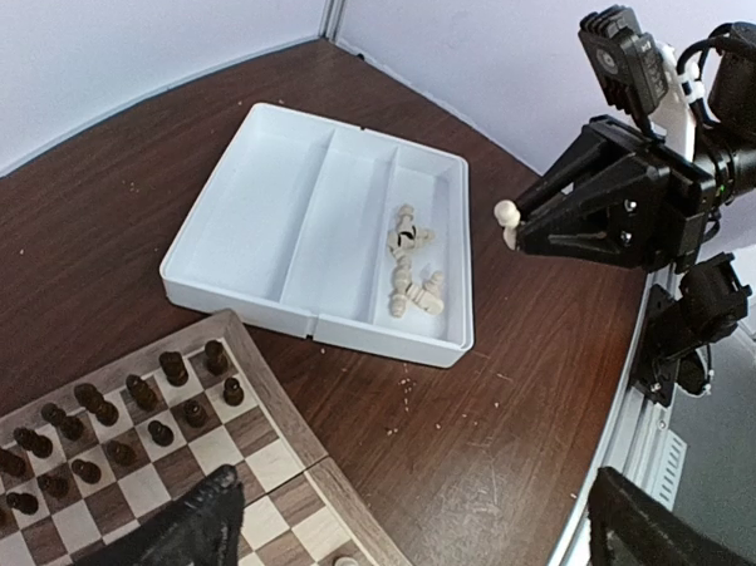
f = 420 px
The sideways and vertical offset from the gripper's axis to the board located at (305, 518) is 8 cm left and 17 cm down.
Compared with the fingertips, the white tray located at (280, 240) sits off to the side by 14 cm left.
The approach-axis offset between the TCP and the white tray is 32 cm.
Along where the gripper points, the separation between its tips and the board is 10 cm.
